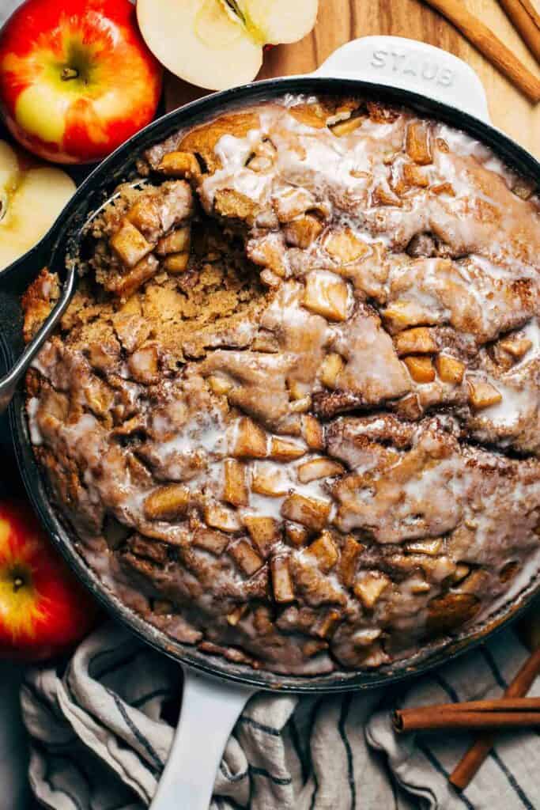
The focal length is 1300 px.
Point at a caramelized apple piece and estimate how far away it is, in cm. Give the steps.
Position in the image: (451, 611)
Opposite edges: (427, 622), (478, 599)
Apparent size = sqrt((478 - 427)^2 + (622 - 599)^2) = 56 px
Actual size ≈ 2.6 cm
Depth = focal length * actual size / apparent size = 1300 * 2.6 / 56 = 60.4 cm
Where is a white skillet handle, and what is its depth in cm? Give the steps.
Position in the image: (410, 70)
Opposite edges: (334, 51), (485, 93)
Apparent size = sqrt((485 - 334)^2 + (93 - 51)^2) = 157 px
Actual size ≈ 7.2 cm
Depth = focal length * actual size / apparent size = 1300 * 7.2 / 157 = 59.6 cm
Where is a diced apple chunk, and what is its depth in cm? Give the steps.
Position in the image: (349, 561)
Opposite edges: (345, 585), (353, 537)
Apparent size = sqrt((353 - 345)^2 + (585 - 537)^2) = 49 px
Actual size ≈ 2.1 cm
Depth = focal length * actual size / apparent size = 1300 * 2.1 / 49 = 55.7 cm
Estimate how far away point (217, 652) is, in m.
0.596
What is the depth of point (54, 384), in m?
0.577
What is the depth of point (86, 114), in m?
0.617
